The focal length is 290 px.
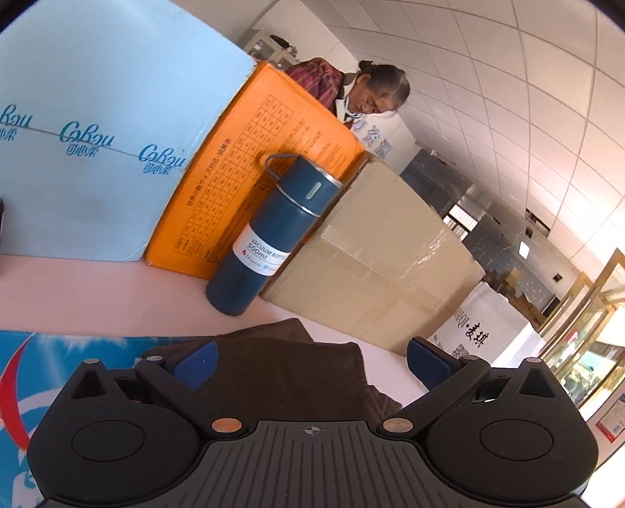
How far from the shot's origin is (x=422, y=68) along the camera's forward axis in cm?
271.5

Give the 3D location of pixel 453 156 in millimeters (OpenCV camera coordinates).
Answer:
(2565, -2077, 4630)

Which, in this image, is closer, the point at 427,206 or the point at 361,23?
the point at 427,206

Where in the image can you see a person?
[352,90]

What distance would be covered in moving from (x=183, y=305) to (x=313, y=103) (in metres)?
0.30

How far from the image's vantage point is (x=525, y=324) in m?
0.48

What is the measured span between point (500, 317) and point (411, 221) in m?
0.33

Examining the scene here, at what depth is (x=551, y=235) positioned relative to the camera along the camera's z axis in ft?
11.98

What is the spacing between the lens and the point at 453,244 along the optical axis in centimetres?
52.0

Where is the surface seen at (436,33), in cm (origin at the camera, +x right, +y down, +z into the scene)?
(115.6, -222.3, 188.9)

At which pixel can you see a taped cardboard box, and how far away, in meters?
(375, 265), 0.486 meters

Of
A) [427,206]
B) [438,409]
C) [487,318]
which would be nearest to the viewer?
[438,409]

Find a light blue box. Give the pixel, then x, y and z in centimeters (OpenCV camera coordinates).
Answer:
(97, 156), at (-20.0, -10.4, 20.0)

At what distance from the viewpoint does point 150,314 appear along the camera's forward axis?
0.28 m

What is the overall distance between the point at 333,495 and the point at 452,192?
6.16 meters

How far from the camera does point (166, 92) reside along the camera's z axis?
0.21 m

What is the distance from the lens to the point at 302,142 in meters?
0.35

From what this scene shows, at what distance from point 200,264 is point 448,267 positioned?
0.46m

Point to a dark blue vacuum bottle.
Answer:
(274, 238)

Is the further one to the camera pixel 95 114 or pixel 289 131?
pixel 289 131

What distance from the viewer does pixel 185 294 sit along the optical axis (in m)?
0.35

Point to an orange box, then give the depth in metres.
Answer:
[249, 164], 0.333 metres
